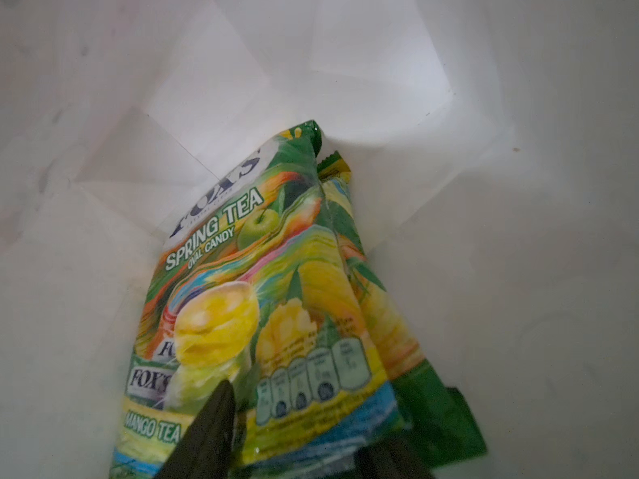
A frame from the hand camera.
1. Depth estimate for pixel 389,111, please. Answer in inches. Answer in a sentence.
Pixel 389,111 lies at roughly 5.7 in from the camera.
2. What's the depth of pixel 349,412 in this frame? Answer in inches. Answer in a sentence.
Seen from the camera, pixel 349,412 lies at a depth of 2.5 in.
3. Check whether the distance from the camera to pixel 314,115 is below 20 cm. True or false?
True.
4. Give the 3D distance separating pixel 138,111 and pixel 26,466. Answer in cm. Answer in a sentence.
Going straight from pixel 138,111 to pixel 26,466 covers 15.0 cm.
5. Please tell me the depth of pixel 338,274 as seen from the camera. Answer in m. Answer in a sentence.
From the viewpoint of this photo, pixel 338,274 is 0.088 m away.
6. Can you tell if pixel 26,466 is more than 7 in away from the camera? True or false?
False.
